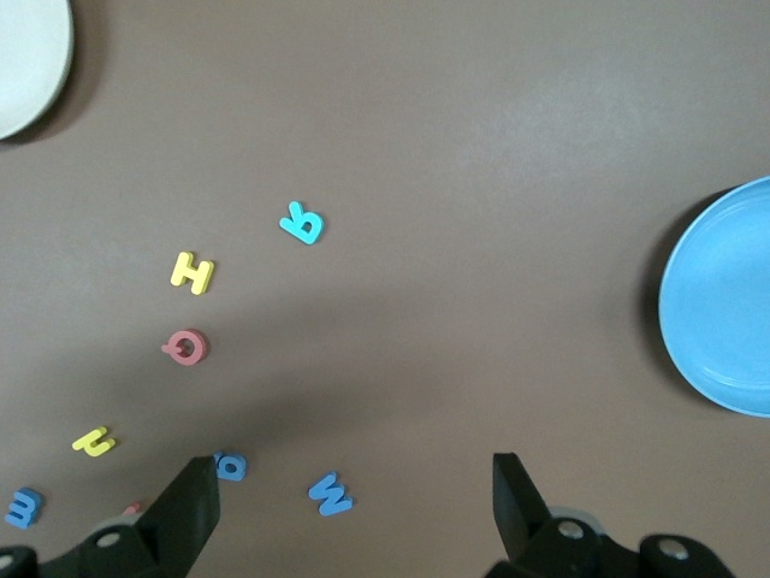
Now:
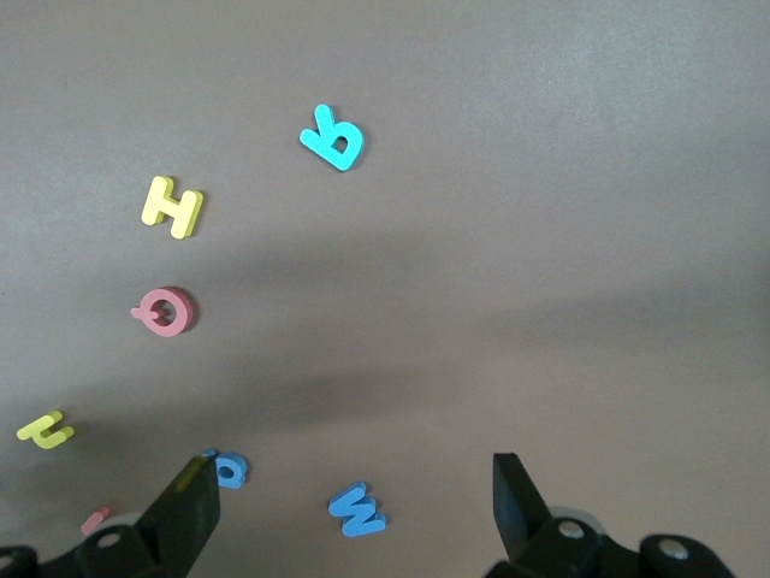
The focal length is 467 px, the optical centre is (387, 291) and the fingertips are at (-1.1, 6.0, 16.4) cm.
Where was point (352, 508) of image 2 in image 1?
[326, 491]
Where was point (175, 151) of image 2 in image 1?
[194, 234]
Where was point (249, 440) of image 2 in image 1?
[249, 443]
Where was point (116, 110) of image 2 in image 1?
[154, 209]
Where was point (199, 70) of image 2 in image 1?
[210, 181]
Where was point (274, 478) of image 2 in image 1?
[268, 471]
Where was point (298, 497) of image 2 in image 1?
[286, 485]
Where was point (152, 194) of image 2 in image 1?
[178, 264]
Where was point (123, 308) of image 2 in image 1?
[156, 346]
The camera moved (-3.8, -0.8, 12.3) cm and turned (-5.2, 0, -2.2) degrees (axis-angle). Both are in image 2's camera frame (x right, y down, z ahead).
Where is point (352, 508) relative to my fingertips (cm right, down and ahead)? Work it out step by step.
In image 1: (326, 491)
Lens distortion: small
Without the rotation = (326, 491) rotated by (5.2, 0, 2.2) degrees = (321, 440)
Disparity in y = 440 - 508 = -68 px
Pixels from centre = 440 - 291 = 149 px
Depth = (focal length × move down - pixels from centre × move ahead) / disparity = (467 × (-0.8) - 149 × 12.3) / (-68) = (-373.6 - 1832.7) / (-68) = -2206.3 / (-68) = 32.4 cm
Right of the camera = (x - centre x) × depth / focal length = (352 - 387) × 32.4 / 467 = -2.4 cm
Down from the camera = (y - centre y) × depth / focal length = (508 - 291) × 32.4 / 467 = 15.1 cm
Offset = (right, down, depth) - fingertips = (-2.4, 15.1, 32.4) - (-1.1, 6.0, 16.4) = (-1.3, 9.1, 16.0) cm
Is that point where the fingertips would close? no
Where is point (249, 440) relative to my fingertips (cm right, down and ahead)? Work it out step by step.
In image 1: (249, 443)
Lens distortion: small
Without the rotation = (249, 443) rotated by (5.2, 0, 2.2) degrees = (248, 392)
Disparity in y = 392 - 440 = -48 px
Pixels from centre = 392 - 291 = 101 px
Depth = (focal length × move down - pixels from centre × move ahead) / disparity = (467 × (-0.8) - 101 × 12.3) / (-48) = (-373.6 - 1242.3) / (-48) = -1615.9 / (-48) = 33.7 cm
Right of the camera ≈ -10.1 cm
Down from the camera ≈ 10.9 cm
Offset = (right, down, depth) - fingertips = (-10.1, 10.9, 33.7) - (-1.1, 6.0, 16.4) = (-9.0, 4.9, 17.3) cm
Is that point where the fingertips would close? no
